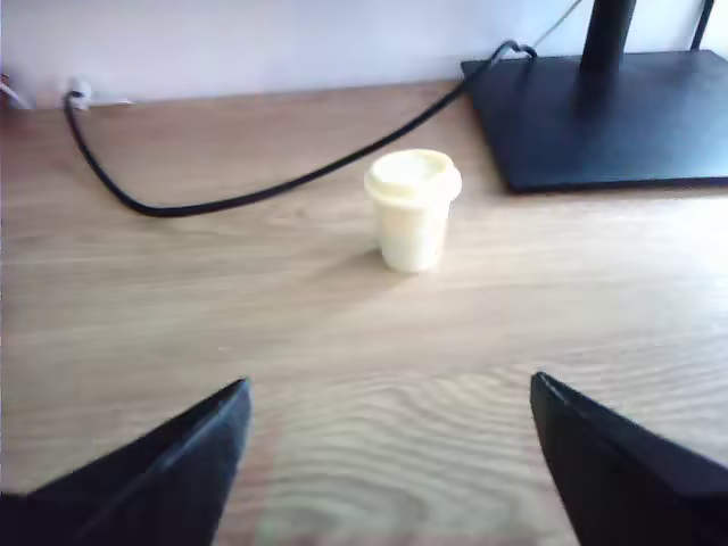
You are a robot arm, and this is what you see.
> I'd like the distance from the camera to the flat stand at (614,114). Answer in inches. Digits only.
11.9
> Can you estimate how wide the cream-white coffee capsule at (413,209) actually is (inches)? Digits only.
1.2
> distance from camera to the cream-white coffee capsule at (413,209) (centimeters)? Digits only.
18.6
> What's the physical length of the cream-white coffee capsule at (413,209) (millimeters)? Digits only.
50
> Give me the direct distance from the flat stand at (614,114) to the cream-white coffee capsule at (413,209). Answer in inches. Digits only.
7.3
